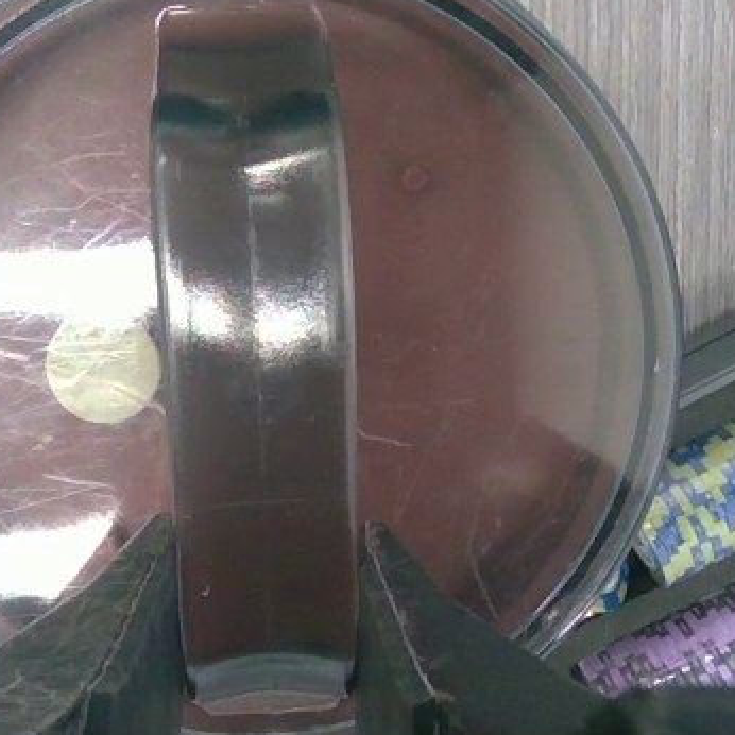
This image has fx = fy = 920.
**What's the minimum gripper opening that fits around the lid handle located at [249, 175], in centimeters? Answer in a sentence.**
To grasp the lid handle located at [249, 175], the gripper must open about 2.3 cm.

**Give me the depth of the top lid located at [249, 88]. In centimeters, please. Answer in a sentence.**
The z-distance from the camera to the top lid located at [249, 88] is 11.6 cm.

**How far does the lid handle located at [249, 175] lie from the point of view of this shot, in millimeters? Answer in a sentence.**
The estimated depth of the lid handle located at [249, 175] from the camera is 110 mm.

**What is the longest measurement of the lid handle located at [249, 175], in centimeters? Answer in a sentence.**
Physically, the lid handle located at [249, 175] is about 10.1 cm in length.

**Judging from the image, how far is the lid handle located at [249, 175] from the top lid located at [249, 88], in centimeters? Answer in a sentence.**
In the real scene, the lid handle located at [249, 175] and the top lid located at [249, 88] are separated by 1.4 cm, point to point.

